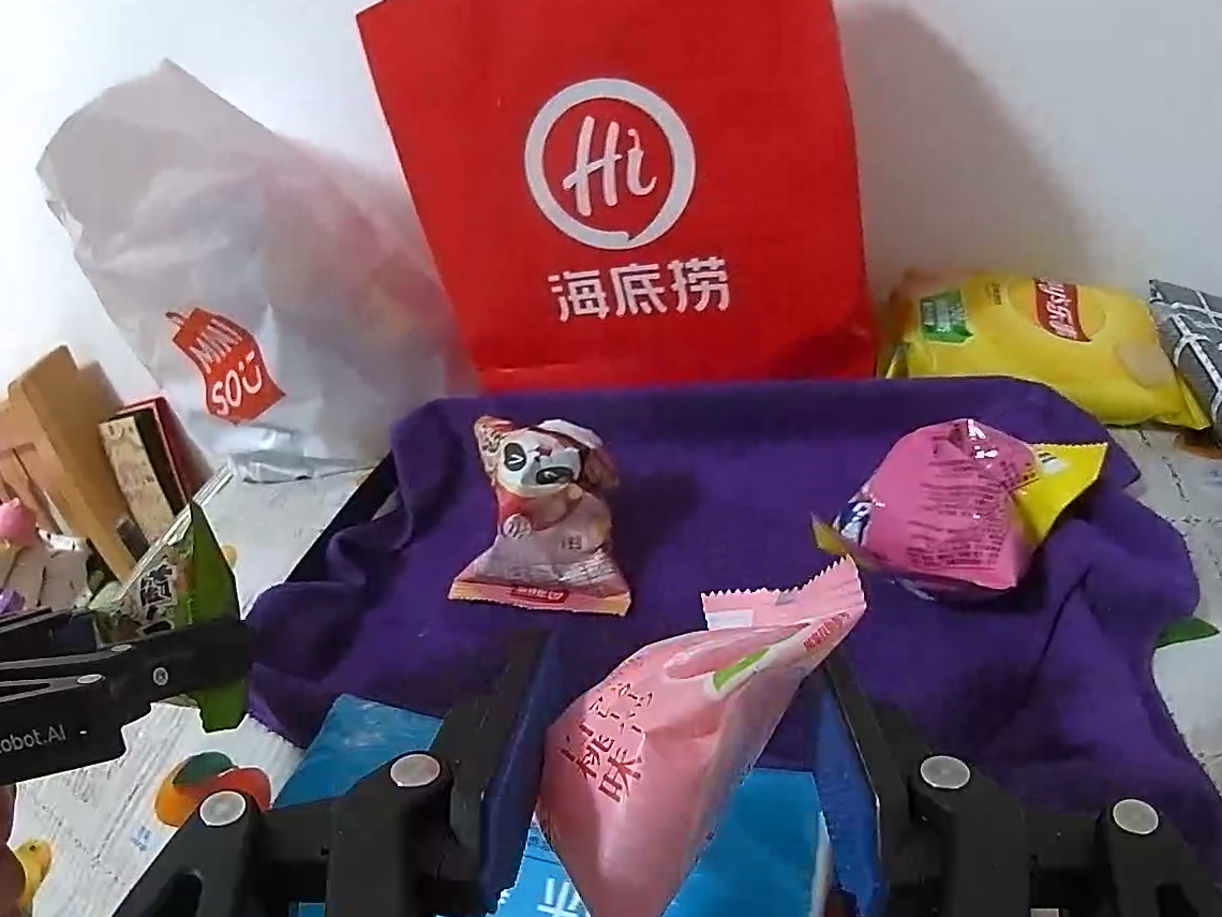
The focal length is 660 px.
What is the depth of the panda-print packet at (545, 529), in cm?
28.2
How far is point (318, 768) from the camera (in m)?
0.159
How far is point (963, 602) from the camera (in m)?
0.225
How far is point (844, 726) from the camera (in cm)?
8.4
